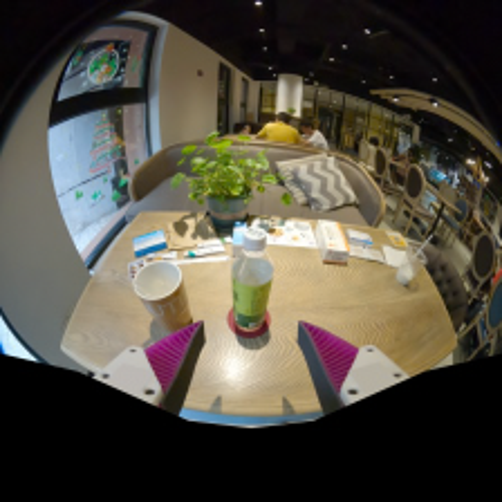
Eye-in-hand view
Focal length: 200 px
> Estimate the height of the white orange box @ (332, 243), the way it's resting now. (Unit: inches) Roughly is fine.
2 in
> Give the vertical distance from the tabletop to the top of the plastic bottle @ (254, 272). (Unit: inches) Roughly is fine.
8 in
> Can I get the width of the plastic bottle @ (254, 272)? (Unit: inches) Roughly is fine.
2 in
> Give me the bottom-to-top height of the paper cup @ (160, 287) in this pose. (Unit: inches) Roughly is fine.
5 in
